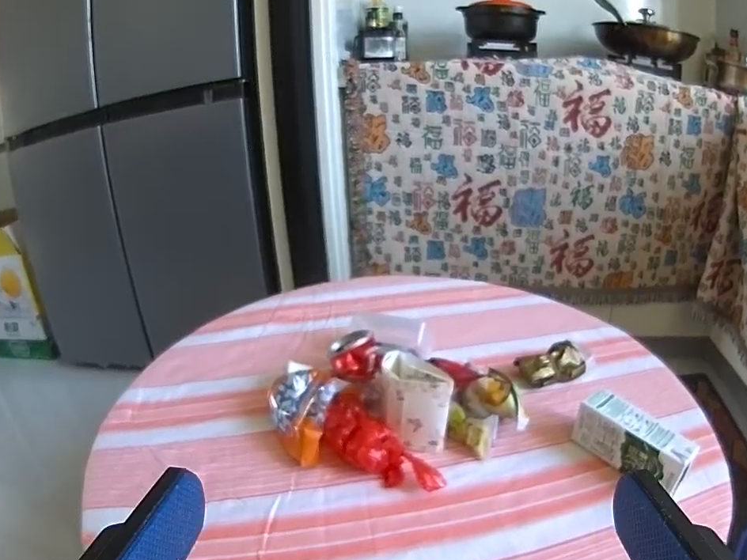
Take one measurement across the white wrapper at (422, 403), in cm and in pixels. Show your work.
Actual size ≈ 5.9 cm
Opposite edges: (381, 397), (448, 408)
Size in the image = √((448 − 381)² + (408 − 397)²) = 68 px
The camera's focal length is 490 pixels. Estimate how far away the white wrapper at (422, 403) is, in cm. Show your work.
Distance = focal length × actual size / size in the image = 490 × 5.9 / 68 = 42.5 cm
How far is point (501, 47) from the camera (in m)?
1.138
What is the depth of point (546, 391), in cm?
51.8
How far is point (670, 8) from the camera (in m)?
1.261
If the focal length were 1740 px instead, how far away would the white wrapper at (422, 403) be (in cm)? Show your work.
Distance = focal length × actual size / size in the image = 1740 × 5.9 / 68 = 151.0 cm
